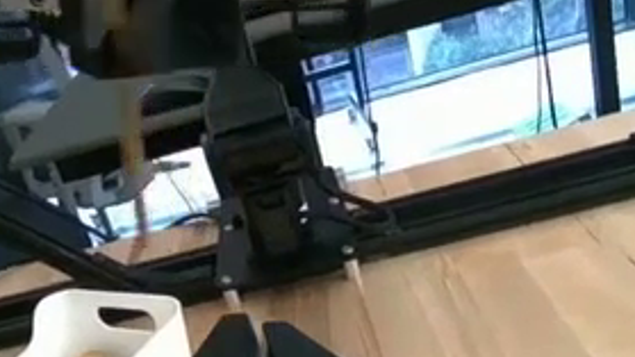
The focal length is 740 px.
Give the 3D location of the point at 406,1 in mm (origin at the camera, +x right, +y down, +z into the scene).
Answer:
(109, -227, 993)

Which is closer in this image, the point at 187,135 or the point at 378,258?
the point at 378,258

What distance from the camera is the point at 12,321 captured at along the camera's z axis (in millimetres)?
668

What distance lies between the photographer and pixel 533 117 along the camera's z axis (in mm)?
3039

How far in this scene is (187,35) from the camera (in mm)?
293

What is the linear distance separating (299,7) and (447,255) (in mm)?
355

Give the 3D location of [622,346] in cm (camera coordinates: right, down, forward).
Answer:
(18.7, 10.6, 48.7)

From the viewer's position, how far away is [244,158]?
60.9cm

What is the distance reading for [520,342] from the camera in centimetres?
51.3

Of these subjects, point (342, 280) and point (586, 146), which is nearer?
point (342, 280)

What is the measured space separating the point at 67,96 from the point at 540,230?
37.62 inches

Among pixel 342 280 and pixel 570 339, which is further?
pixel 342 280

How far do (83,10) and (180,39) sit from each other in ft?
0.128

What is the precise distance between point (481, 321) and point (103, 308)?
0.281m

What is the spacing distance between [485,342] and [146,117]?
65.3cm

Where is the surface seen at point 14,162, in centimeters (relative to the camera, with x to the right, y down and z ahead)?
(-44.2, -2.5, 102.9)

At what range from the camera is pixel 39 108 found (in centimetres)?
198.2

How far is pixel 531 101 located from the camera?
3199mm

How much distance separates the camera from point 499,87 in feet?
11.280

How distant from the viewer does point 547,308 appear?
0.541 m

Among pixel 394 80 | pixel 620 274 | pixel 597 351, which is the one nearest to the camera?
pixel 597 351

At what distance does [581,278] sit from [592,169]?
162 mm

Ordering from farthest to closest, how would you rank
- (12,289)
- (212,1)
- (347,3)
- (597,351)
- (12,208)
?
(12,289)
(12,208)
(597,351)
(347,3)
(212,1)
